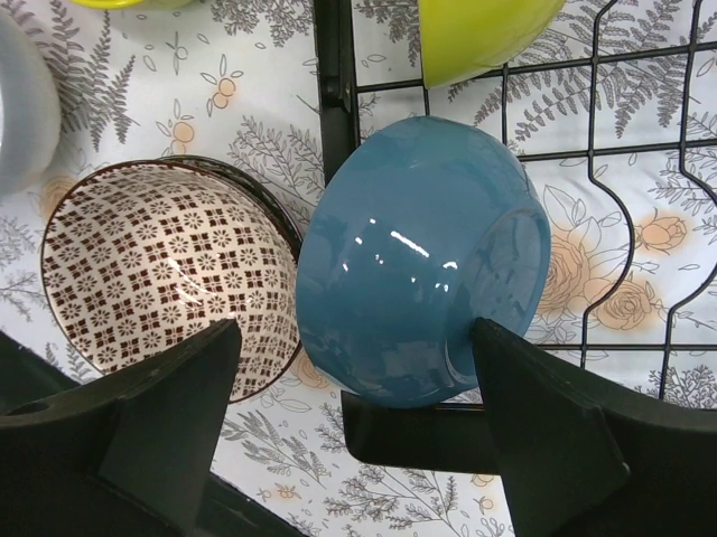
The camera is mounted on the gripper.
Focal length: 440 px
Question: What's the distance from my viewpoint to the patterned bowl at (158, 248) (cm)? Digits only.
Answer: 23.0

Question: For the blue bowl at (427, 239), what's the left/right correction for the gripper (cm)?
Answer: right: 2.2

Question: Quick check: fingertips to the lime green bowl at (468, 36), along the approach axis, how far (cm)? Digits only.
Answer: 5.6

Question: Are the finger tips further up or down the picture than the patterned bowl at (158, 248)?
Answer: down

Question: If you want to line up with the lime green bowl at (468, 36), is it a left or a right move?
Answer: right

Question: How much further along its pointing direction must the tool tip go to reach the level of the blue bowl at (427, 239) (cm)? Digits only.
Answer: 1.0

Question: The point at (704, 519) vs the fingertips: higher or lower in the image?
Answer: lower

